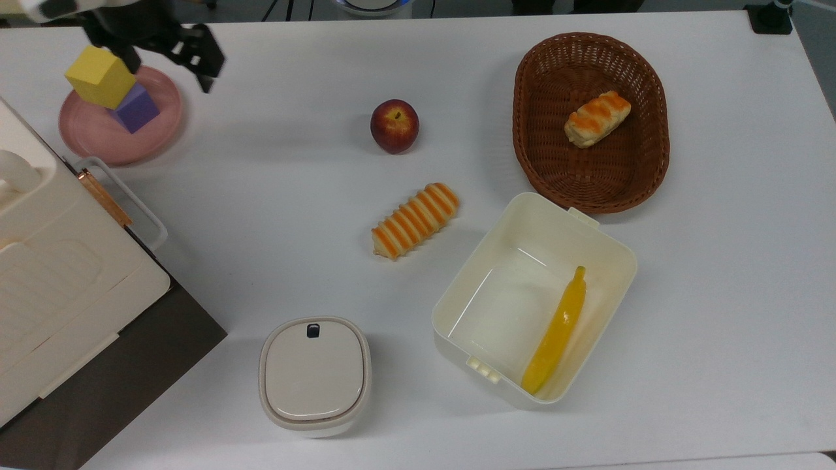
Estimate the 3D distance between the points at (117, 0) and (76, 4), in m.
0.03
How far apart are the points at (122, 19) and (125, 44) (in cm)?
8.2
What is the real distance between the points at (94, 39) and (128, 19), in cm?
12.1
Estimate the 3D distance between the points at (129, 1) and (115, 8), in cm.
2.4
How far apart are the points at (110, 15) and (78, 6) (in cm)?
3.6
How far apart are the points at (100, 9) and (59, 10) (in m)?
0.04
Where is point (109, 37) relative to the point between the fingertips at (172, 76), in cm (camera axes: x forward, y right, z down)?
-4.8, -5.1, -3.1
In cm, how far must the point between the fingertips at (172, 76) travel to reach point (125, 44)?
7.9
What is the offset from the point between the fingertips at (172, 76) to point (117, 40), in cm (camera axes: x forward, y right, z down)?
-7.8, -2.7, -1.8
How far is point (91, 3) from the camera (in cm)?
52.2
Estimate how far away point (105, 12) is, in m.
0.55
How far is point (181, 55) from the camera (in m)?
0.65
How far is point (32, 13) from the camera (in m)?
0.51
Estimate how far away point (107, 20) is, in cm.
56.5
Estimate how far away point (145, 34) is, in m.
0.58
